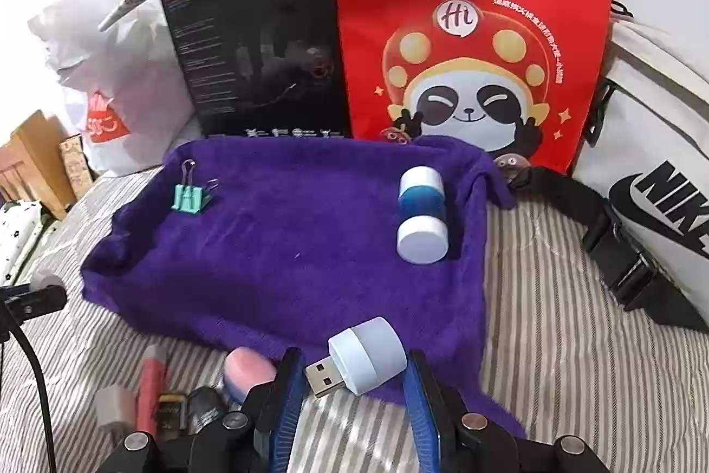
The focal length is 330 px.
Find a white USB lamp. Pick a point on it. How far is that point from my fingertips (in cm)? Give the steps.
Where the fingertips would meet: pixel (358, 364), depth ≈ 12.9 cm
White USB lamp: pixel (368, 357), depth ≈ 10.8 cm
Ahead = object depth - fingertip depth = 10.8 - 12.9 = -2.1 cm
Right of the fingertips ≈ 0.3 cm
Down from the fingertips ≈ -0.8 cm
Total distance = √(ahead² + right² + down²) = √((-2.1)² + 0.3² + (-0.8)²) = 2.3 cm
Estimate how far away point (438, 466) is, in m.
0.068
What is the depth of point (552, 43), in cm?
18.3
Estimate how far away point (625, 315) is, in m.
0.200
